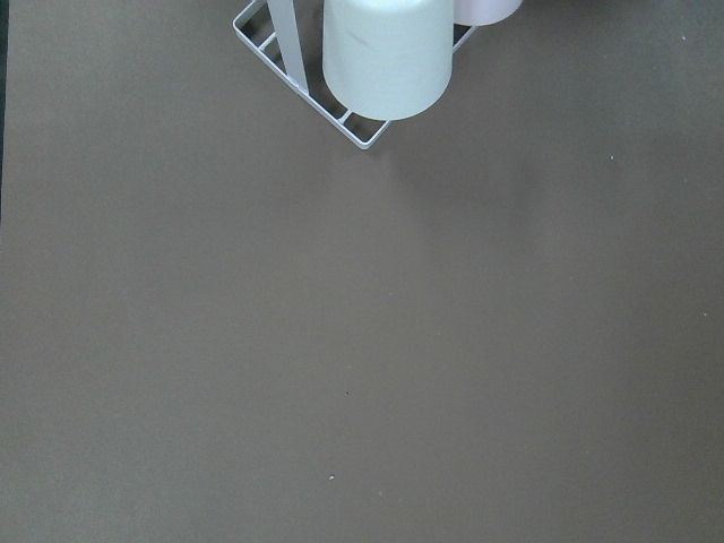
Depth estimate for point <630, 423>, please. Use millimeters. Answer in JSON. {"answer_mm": 394}
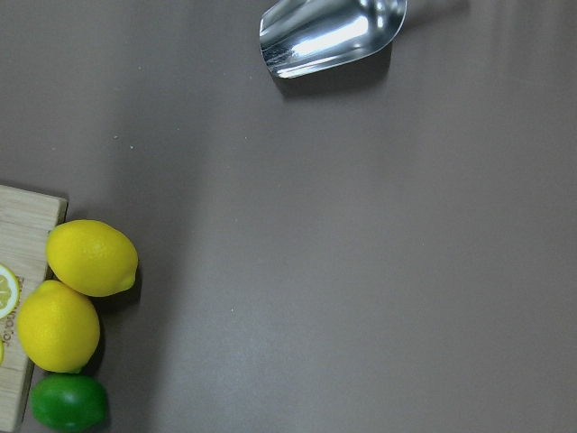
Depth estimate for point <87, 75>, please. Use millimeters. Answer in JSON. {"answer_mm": 434}
